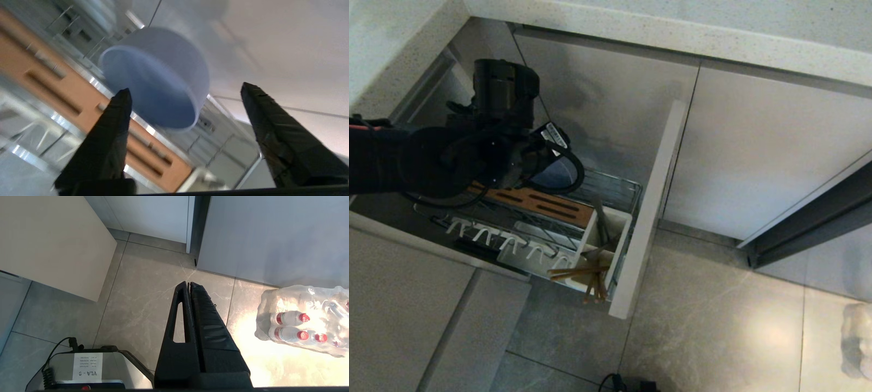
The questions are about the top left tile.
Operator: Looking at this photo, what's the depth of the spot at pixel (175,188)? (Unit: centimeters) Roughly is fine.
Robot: 22 cm
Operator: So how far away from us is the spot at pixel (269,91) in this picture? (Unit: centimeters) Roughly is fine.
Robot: 33 cm
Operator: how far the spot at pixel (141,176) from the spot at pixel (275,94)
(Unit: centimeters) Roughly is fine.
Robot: 27 cm
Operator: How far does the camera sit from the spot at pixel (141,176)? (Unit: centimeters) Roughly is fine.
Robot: 21 cm
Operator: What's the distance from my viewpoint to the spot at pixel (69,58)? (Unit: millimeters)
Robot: 200 mm
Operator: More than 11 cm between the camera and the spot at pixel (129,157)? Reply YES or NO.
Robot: YES
